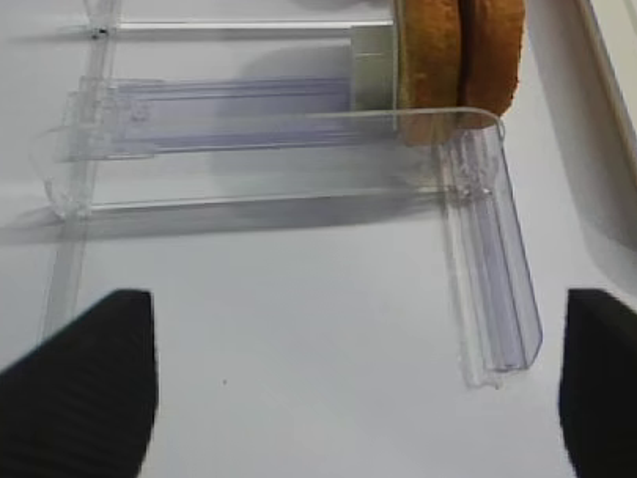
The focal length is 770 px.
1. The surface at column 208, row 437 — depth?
11.2 inches
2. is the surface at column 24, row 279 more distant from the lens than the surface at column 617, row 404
yes
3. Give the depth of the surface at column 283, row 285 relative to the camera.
12.3 inches
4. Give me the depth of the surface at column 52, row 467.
3.5 inches
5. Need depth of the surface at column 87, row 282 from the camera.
12.4 inches
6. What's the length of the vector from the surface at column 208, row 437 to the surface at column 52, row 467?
8.0 inches
